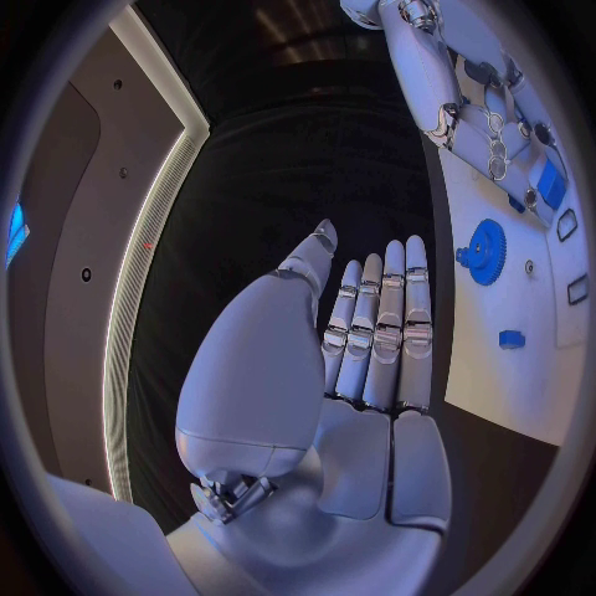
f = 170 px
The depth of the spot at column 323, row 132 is 67.6 centimetres.
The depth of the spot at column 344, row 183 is 59.9 centimetres.
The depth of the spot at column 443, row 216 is 22.3 centimetres.
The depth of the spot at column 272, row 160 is 73.2 centimetres.
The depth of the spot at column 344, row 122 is 65.3 centimetres.
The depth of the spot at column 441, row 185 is 23.0 centimetres.
